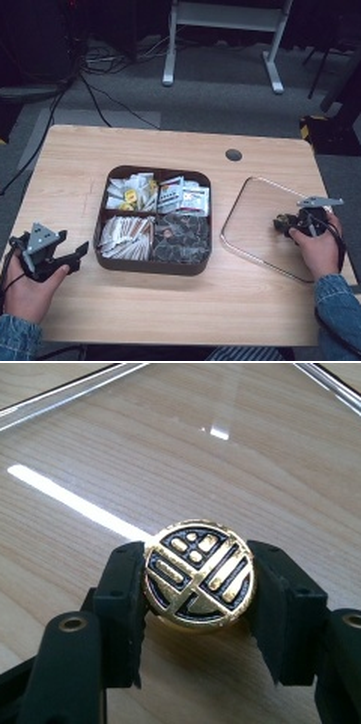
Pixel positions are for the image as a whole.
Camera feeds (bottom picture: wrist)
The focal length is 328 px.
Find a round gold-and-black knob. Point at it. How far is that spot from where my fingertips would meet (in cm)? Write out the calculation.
Where the fingertips would meet: at (192, 562), depth ≈ 11.2 cm
Round gold-and-black knob: at (199, 581), depth ≈ 8.6 cm
Ahead = object depth - fingertip depth = 8.6 - 11.2 = -2.6 cm
Right of the fingertips ≈ 0.0 cm
Down from the fingertips ≈ 0.4 cm
Straight-line distance = sqrt(ahead^2 + right^2 + down^2) = sqrt((-2.6)^2 + 0.0^2 + 0.4^2) = 2.6 cm
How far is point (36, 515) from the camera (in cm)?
13.8
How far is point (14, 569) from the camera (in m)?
0.126
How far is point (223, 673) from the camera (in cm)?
10.6
